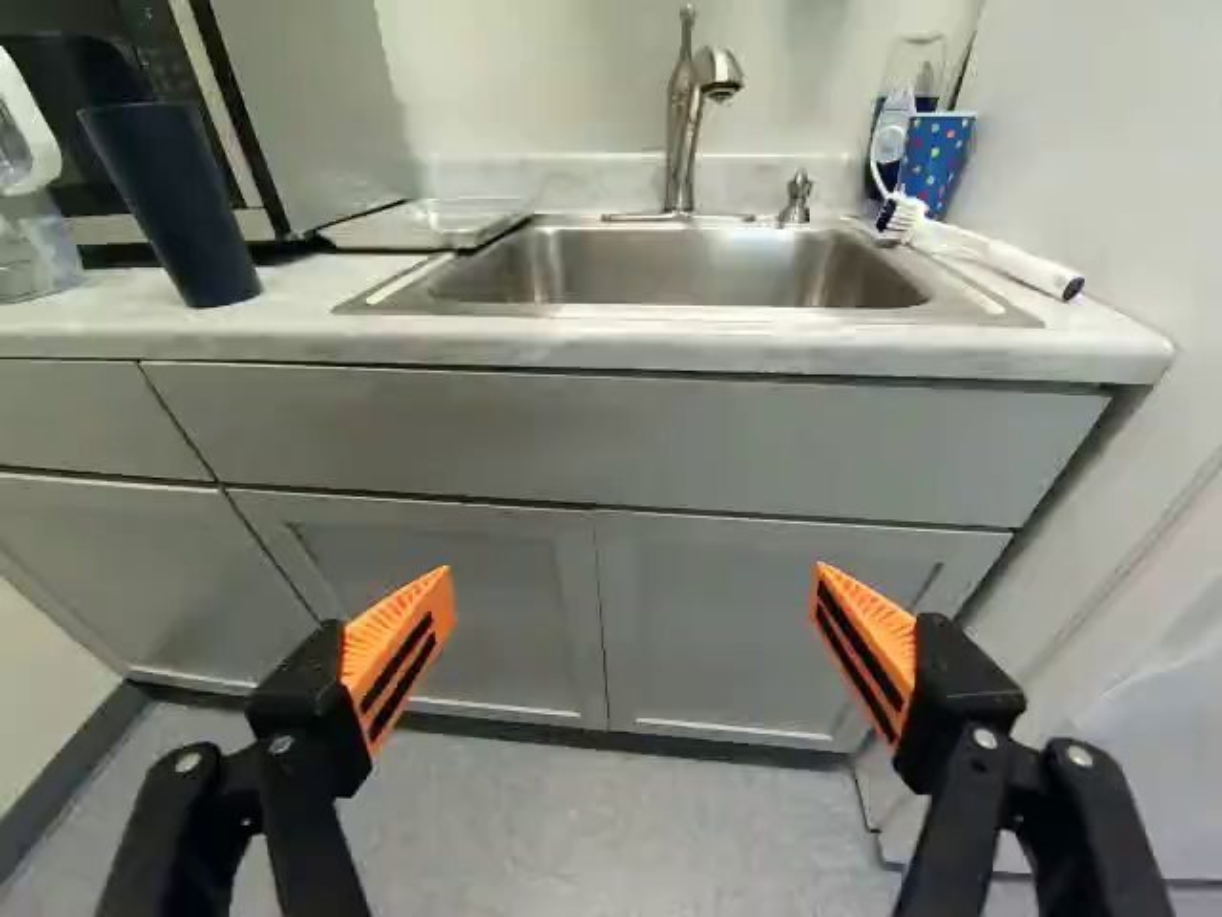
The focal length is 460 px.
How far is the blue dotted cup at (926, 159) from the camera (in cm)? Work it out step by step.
Actual size ≈ 8.1 cm
Edges: (904, 155), (962, 167)
Size in pixels = √((962 - 904)² + (167 - 155)²) = 59 px
Depth = focal length · actual size / size in pixels = 460 · 8.1 / 59 = 63.2 cm
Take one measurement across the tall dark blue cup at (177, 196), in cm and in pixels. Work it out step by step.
Actual size ≈ 8.1 cm
Edges: (136, 218), (219, 176)
Size in pixels = √((219 - 136)² + (218 - 176)²) = 93 px
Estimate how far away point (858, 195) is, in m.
0.795
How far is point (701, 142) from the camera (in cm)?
79.7
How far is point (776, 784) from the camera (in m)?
0.826
